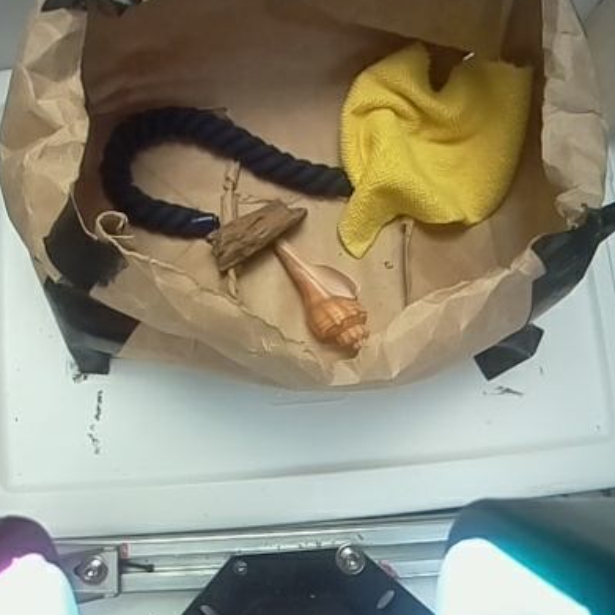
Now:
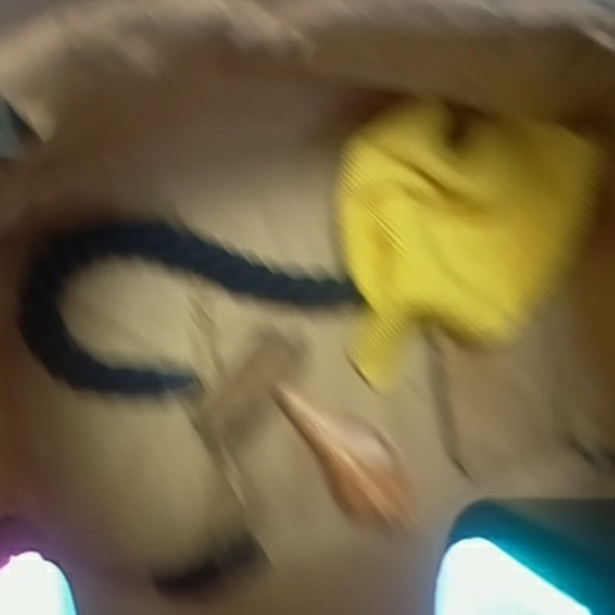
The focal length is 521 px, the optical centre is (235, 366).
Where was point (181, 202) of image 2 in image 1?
[230, 108]
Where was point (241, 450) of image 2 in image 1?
[243, 279]
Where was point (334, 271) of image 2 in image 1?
[336, 170]
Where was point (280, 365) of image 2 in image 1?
[283, 228]
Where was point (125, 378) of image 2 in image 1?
[167, 219]
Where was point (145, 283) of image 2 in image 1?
[195, 162]
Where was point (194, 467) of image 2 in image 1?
[206, 290]
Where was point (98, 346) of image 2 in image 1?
[151, 195]
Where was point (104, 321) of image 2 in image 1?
[160, 181]
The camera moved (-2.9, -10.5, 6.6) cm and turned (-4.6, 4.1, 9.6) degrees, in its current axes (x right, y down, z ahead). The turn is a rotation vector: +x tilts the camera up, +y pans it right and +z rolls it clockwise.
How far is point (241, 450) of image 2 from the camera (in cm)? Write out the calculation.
Same point in image 1: (243, 279)
Lens distortion: small
Corrected for the turn = (243, 279) rotated by (4.6, -4.1, -9.6) degrees = (187, 238)
Shift in y = 238 - 450 = -212 px
Pixels from centre = 238 - 366 = -128 px
Depth = (focal length * move down - pixels from centre * move ahead) / shift = (521 * (-10.5) - (-128) * 6.6) / (-212) = (-5470.5 - (-844.8)) / (-212) = -4625.7 / (-212) = 21.8 cm
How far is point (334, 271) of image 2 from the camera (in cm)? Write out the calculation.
Same point in image 1: (336, 170)
Lens distortion: small
Corrected for the turn = (336, 170) rotated by (4.6, -4.1, -9.6) degrees = (262, 111)
Shift in y = 111 - 271 = -160 px
Pixels from centre = 111 - 366 = -255 px
Depth = (focal length * move down - pixels from centre * move ahead) / shift = (521 * (-10.5) - (-255) * 6.6) / (-160) = (-5470.5 - (-1683)) / (-160) = -3787.5 / (-160) = 23.7 cm
